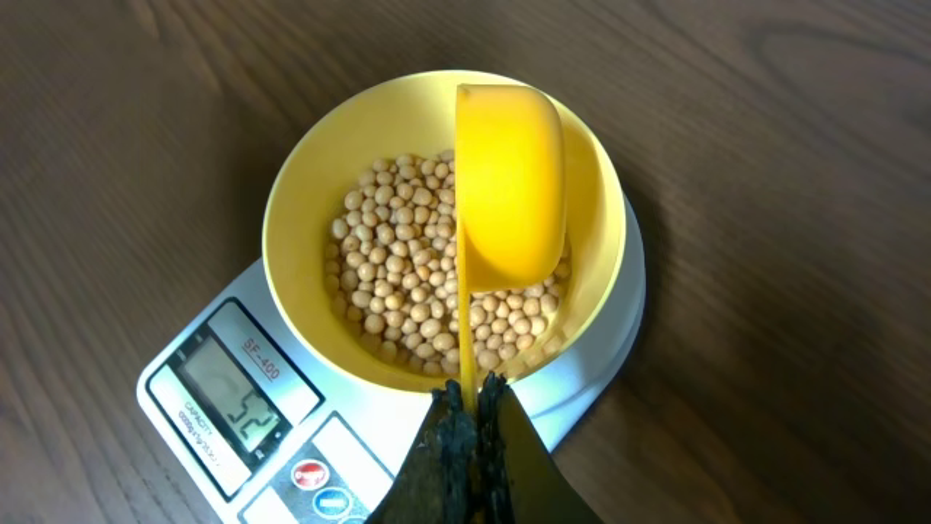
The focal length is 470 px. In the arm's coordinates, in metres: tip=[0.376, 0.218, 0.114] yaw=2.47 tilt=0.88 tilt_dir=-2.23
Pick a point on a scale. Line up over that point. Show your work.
Scale: at (288, 435)
Spot straight below the gripper: (467, 462)
Error right in the picture ≈ -0.073 m
Error up in the picture ≈ 0.008 m
Picture right, in the arm's axes = (cos(yaw), sin(yaw)) = (cos(2.47), sin(2.47)) = (-0.783, 0.622)
Picture up, in the arm's axes = (-sin(yaw), cos(yaw)) = (-0.622, -0.783)
Move = error right × picture right + error up × picture up = -0.073 × (-0.783, 0.622) + 0.008 × (-0.622, -0.783) = (0.052, -0.052) m
Goal = tip + move = (0.376, 0.218) + (0.052, -0.052) = (0.428, 0.166) m
Length of the move = √(0.052² + (-0.052)²) = 0.074 m
Already lined up (within 0.02 m)? 0.074 ≥ 0.02, so no
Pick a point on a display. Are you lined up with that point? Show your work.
Display: at (248, 414)
Spot straight below the gripper: (467, 462)
Error right in the picture ≈ -0.093 m
Error up in the picture ≈ 0.017 m
Picture right, in the arm's axes = (cos(yaw), sin(yaw)) = (cos(2.47), sin(2.47)) = (-0.783, 0.622)
Picture up, in the arm's axes = (-sin(yaw), cos(yaw)) = (-0.622, -0.783)
Move = error right × picture right + error up × picture up = -0.093 × (-0.783, 0.622) + 0.017 × (-0.622, -0.783) = (0.062, -0.071) m
Goal = tip + move = (0.376, 0.218) + (0.062, -0.071) = (0.438, 0.147) m
Length of the move = √(0.062² + (-0.071)²) = 0.094 m
Lined up (within 0.02 m)? 0.094 ≥ 0.02, so no
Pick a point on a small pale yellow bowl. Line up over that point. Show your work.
Small pale yellow bowl: at (396, 121)
Spot straight below the gripper: (467, 462)
Error right in the picture ≈ -0.027 m
Error up in the picture ≈ 0.119 m
Picture right, in the arm's axes = (cos(yaw), sin(yaw)) = (cos(2.47), sin(2.47)) = (-0.783, 0.622)
Picture up, in the arm's axes = (-sin(yaw), cos(yaw)) = (-0.622, -0.783)
Move = error right × picture right + error up × picture up = -0.027 × (-0.783, 0.622) + 0.119 × (-0.622, -0.783) = (-0.053, -0.110) m
Goal = tip + move = (0.376, 0.218) + (-0.053, -0.110) = (0.323, 0.108) m
Length of the move = √((-0.053)² + (-0.110)²) = 0.122 m
Already lined up (within 0.02 m)? 0.122 ≥ 0.02, so no
